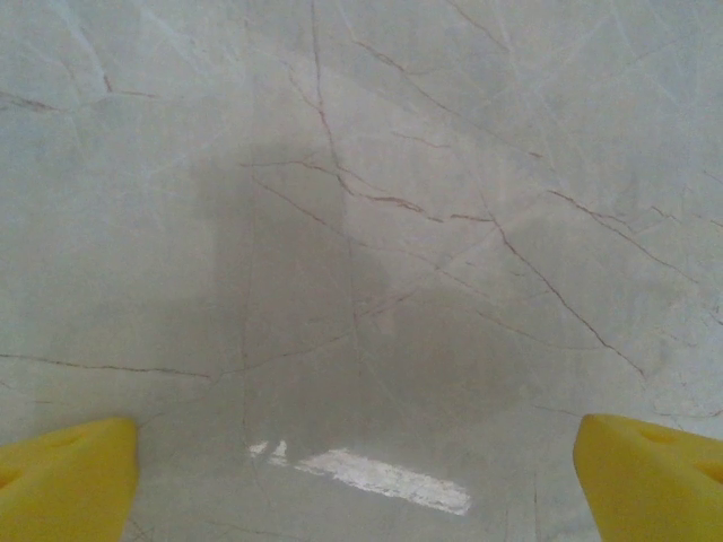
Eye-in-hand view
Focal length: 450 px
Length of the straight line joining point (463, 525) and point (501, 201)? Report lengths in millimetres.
approximately 81 mm
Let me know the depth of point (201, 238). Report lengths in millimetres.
approximately 89 mm
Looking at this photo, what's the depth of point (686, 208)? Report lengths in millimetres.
approximately 108 mm
